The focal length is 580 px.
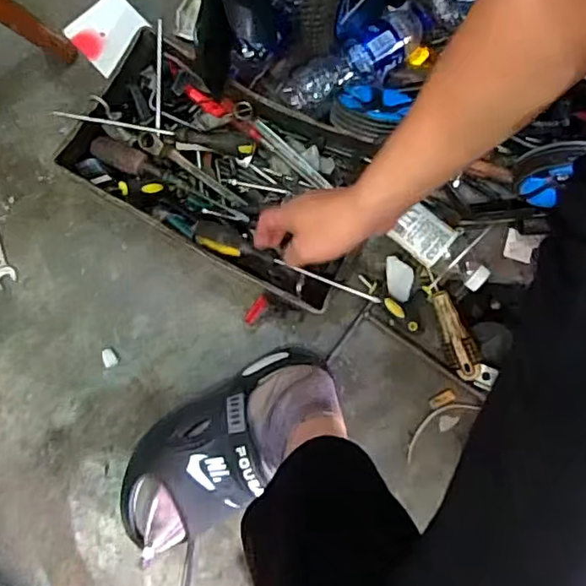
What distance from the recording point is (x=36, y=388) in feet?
2.383

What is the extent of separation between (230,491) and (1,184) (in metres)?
0.482

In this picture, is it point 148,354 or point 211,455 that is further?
point 148,354

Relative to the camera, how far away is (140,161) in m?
0.685

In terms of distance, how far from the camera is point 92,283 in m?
0.742

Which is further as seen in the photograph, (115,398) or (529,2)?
(115,398)

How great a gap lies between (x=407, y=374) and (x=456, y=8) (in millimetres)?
450

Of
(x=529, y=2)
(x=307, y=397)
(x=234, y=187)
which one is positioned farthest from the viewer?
(x=234, y=187)

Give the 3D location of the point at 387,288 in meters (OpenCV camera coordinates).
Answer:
(0.120, -0.010, 0.749)

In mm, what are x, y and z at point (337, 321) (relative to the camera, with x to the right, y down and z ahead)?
(56, 32, 755)

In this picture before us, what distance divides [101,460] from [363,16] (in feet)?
2.113

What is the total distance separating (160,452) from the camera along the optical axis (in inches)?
25.22

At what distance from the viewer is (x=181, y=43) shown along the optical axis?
77.6 cm

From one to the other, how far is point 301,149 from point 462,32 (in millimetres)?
367

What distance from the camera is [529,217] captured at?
74.8 cm

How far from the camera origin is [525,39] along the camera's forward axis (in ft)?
1.110

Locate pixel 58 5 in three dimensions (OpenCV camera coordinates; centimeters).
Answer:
(-33.4, -40.9, 77.0)

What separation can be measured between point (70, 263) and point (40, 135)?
180 millimetres

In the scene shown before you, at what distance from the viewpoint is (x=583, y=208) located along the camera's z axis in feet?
1.192

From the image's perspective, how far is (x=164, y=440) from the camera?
2.132ft

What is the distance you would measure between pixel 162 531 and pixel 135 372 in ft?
0.610

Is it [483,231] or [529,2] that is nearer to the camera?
[529,2]

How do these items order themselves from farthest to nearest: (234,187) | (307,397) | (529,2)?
(234,187)
(307,397)
(529,2)
